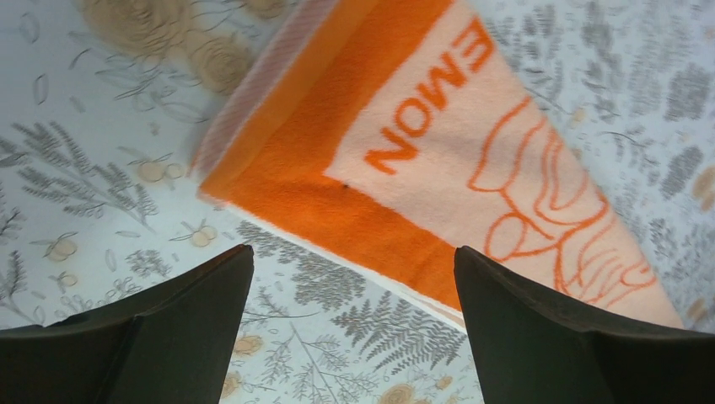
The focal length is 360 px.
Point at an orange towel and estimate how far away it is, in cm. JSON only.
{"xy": [383, 145], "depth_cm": 22.7}
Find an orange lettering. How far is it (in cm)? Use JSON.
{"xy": [453, 76], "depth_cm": 23.2}
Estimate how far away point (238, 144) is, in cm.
19.9
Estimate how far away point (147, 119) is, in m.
0.18
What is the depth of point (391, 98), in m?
0.22
